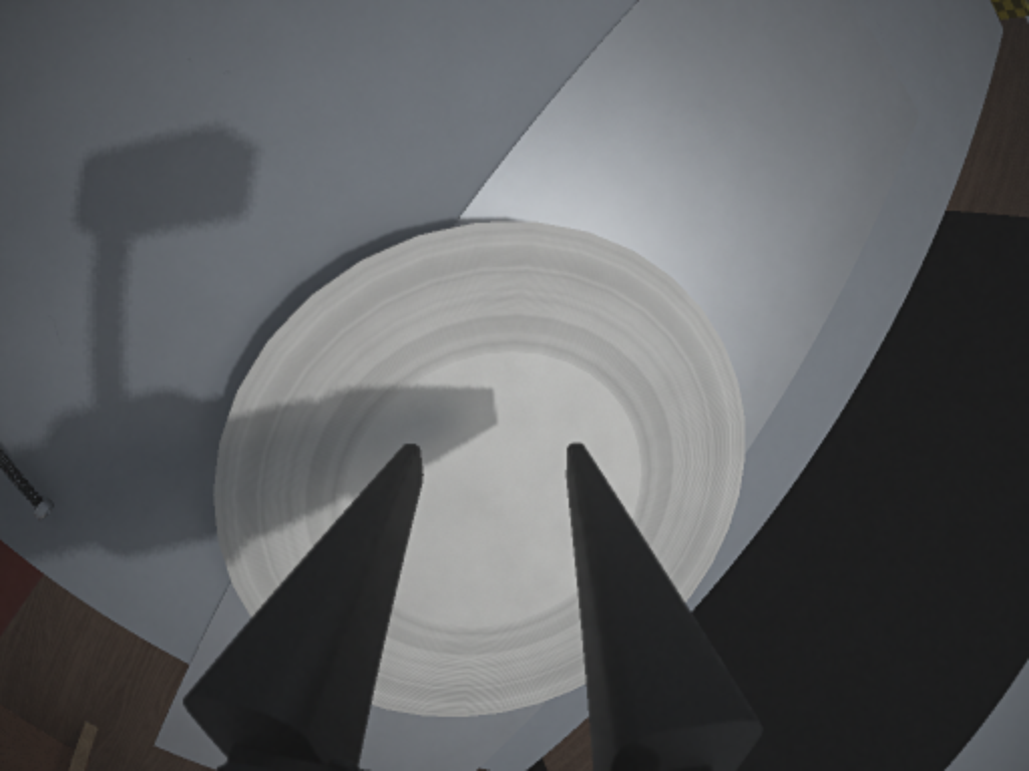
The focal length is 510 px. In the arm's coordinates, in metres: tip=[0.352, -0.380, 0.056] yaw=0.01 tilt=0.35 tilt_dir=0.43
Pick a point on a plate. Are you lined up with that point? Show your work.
Plate: at (493, 438)
Where the gripper would land: (464, 418)
Offset right in the picture ≈ 0.013 m
Offset up in the picture ≈ -0.011 m
Picture right, in the arm's axes = (cos(yaw), sin(yaw)) = (cos(0.01), sin(0.01)) = (1.000, 0.010)
Picture up, in the arm's axes = (-sin(yaw), cos(yaw)) = (-0.010, 1.000)
Move = offset right × picture right + offset up × picture up = 0.013 × (1.000, 0.010) + (-0.011) × (-0.010, 1.000) = (0.013, -0.011) m
New position = tip + move = (0.352, -0.380) + (0.013, -0.011) = (0.365, -0.391) m
Distance to move = √(0.013² + (-0.011)²) = 0.017 m
Lined up (within 0.02 m)? 0.017 < 0.02, so yes
